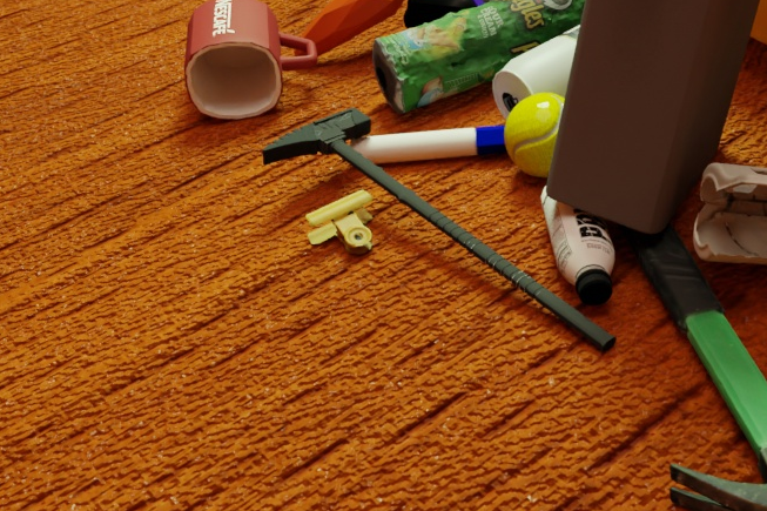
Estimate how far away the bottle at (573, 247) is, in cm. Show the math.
Edges: (542, 189), (606, 301)
Actual span ≈ 9.1 cm
Span in pixels = √((606 − 542)² + (301 − 189)²) = 129 px
Focal length ≈ 1080 px
Distance from the camera = focal length × actual span ÷ span in pixels = 1080 × 9.1 ÷ 129 = 76.2 cm
